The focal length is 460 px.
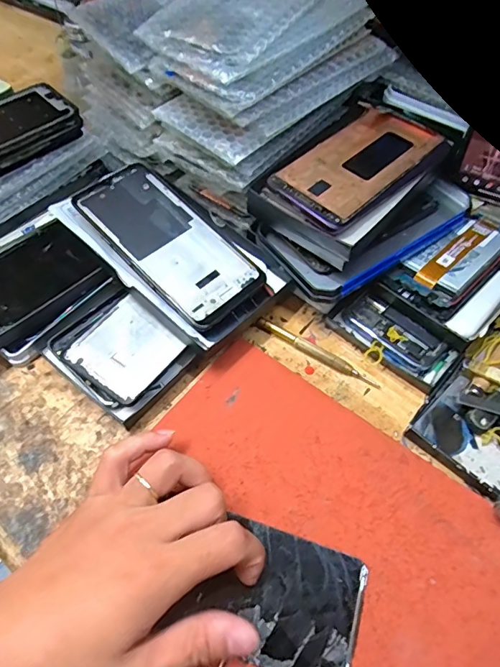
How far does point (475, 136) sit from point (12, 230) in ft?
1.32

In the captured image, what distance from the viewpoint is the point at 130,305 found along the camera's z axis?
37.0 cm

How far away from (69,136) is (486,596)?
1.523ft

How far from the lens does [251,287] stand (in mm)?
356

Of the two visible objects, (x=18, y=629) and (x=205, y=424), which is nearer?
(x=18, y=629)

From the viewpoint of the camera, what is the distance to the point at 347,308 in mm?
381

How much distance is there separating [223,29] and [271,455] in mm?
291

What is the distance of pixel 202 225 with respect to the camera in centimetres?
37.9

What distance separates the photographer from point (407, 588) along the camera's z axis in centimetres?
27.3

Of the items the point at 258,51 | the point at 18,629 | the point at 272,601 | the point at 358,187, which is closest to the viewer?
the point at 18,629

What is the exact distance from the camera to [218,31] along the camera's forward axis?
12.21 inches

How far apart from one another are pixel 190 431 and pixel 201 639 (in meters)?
0.12

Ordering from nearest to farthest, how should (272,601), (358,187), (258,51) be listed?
(272,601), (258,51), (358,187)

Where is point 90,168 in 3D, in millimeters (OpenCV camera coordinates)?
(-153, -159, 444)

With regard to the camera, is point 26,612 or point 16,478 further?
point 16,478

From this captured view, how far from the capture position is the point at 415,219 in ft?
1.28

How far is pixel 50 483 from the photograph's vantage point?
1.013ft

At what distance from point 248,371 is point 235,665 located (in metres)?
0.18

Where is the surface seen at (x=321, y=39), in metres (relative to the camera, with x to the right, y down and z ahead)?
(0.052, -0.215, 0.337)

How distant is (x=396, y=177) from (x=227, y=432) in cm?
23.3

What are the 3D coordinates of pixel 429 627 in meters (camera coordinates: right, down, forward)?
(0.102, 0.167, 0.262)

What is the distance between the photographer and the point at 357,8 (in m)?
0.36
